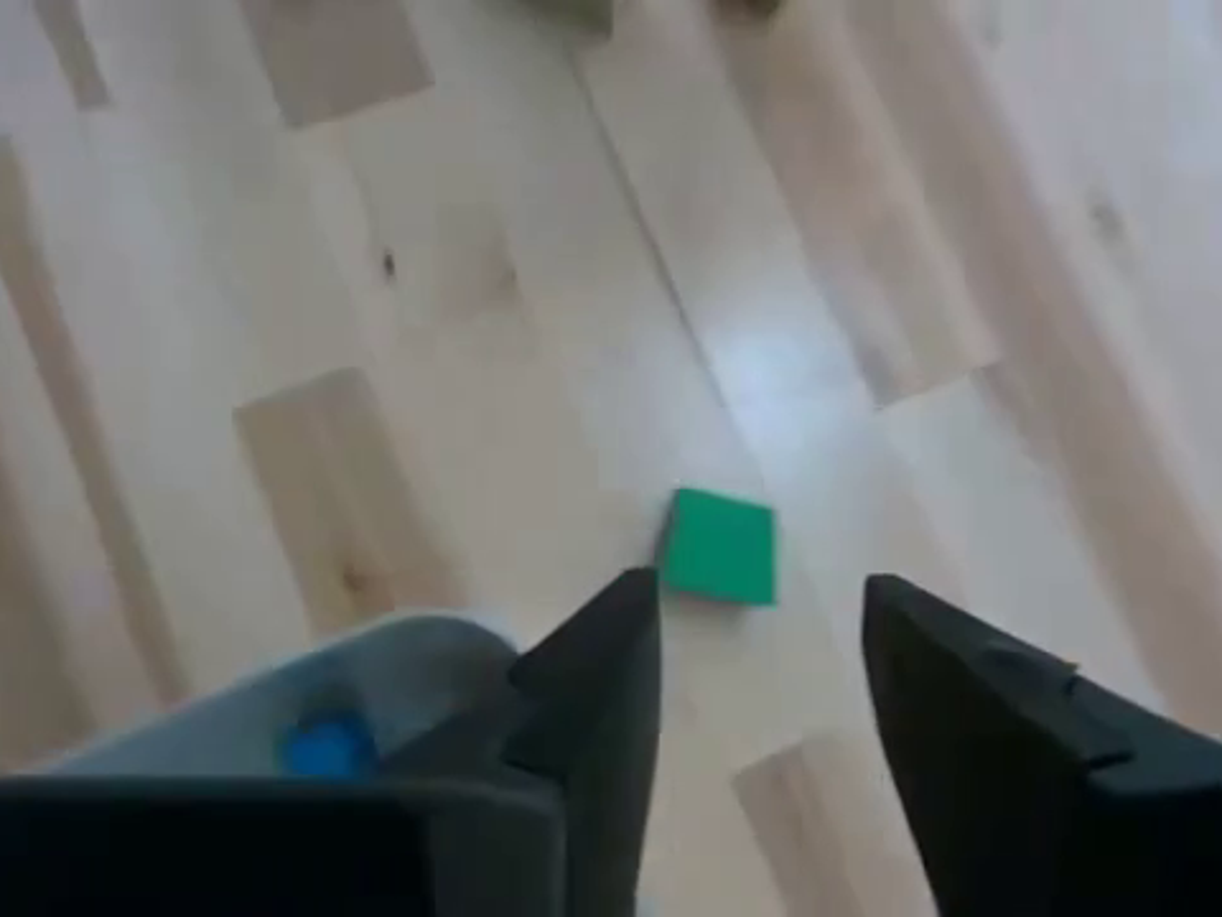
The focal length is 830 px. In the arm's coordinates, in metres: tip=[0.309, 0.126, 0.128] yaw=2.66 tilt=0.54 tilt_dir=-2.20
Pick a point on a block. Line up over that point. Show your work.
Block: pixel (721, 551)
Where the gripper would land: (695, 606)
Offset right in the picture: about 0.006 m
Offset up in the picture: about 0.016 m
Picture right, in the arm's axes = (cos(yaw), sin(yaw)) = (cos(2.66), sin(2.66)) = (-0.886, 0.463)
Picture up, in the arm's axes = (-sin(yaw), cos(yaw)) = (-0.463, -0.886)
Move = offset right * picture right + offset up * picture up = 0.006 * (-0.886, 0.463) + 0.016 * (-0.463, -0.886) = (-0.013, -0.011) m
New position = tip + move = (0.309, 0.126) + (-0.013, -0.011) = (0.296, 0.115) m
Length of the move = sqrt((-0.013)^2 + (-0.011)^2) = 0.017 m
Lined up already (within 0.02 m)? 0.017 < 0.02, so yes
